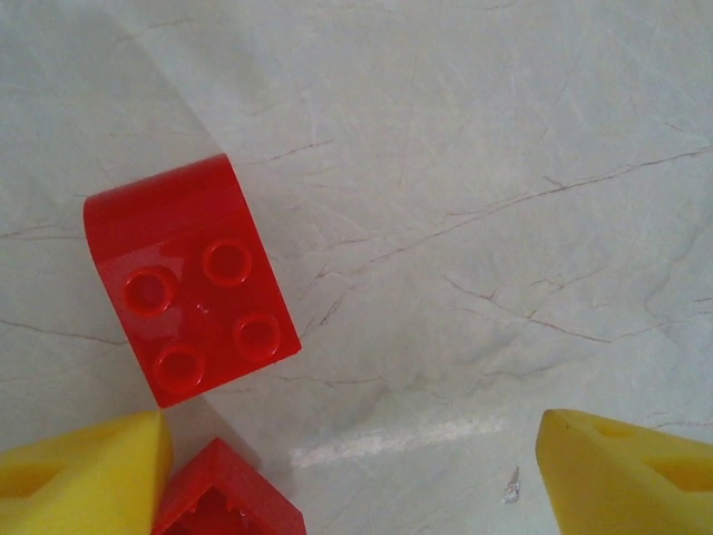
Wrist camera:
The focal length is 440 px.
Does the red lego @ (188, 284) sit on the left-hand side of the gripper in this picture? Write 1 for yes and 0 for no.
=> 1
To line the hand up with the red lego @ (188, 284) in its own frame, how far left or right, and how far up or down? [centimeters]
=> Left by 3.2 cm and up by 3.2 cm.
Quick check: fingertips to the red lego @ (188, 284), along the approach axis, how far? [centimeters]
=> Approximately 0.7 cm.
